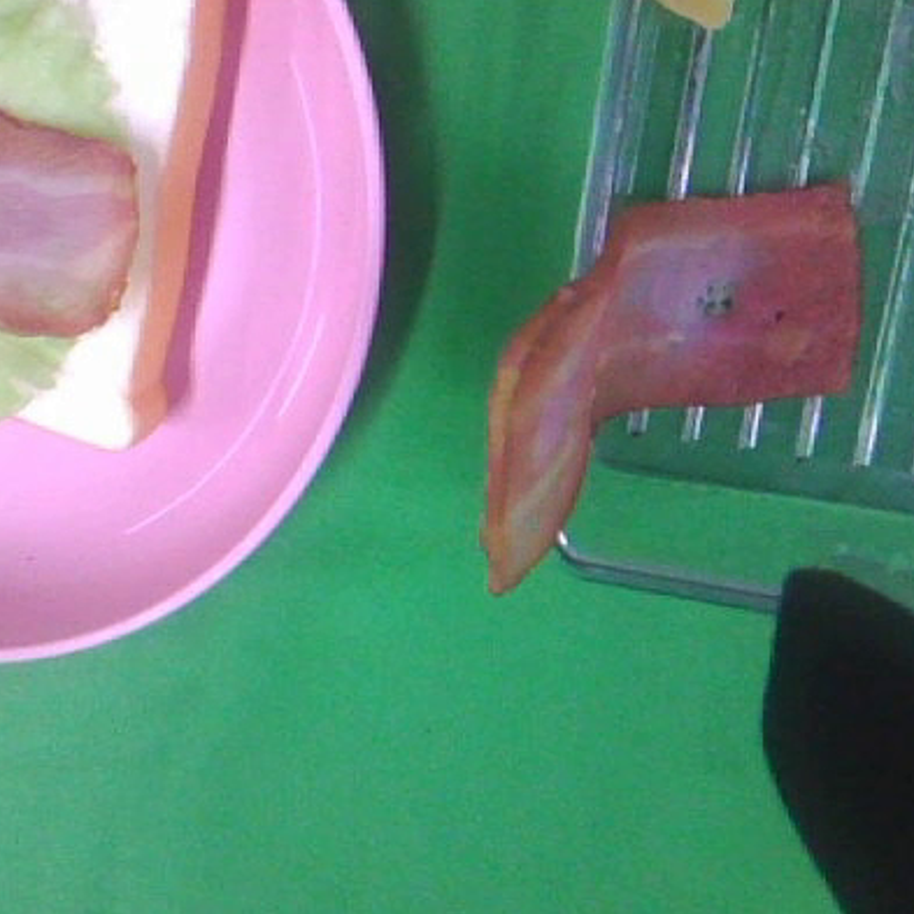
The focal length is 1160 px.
Tell me the gap between the fingertips and the plate at (15, 543). Answer in m. Roughly is fine. Just the number. 0.18
